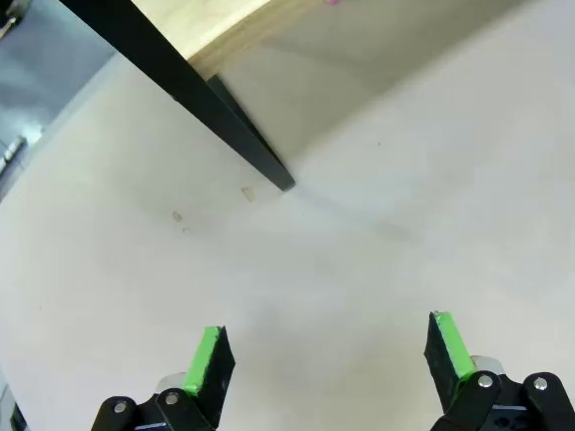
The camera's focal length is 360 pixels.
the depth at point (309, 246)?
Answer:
Along the camera's viewing axis, point (309, 246) is 24.5 cm out.
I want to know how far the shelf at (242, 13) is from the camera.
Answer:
The depth at the shelf at (242, 13) is 9.8 cm.
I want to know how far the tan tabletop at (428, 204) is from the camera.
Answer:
The estimated depth of the tan tabletop at (428, 204) from the camera is 23.1 cm.
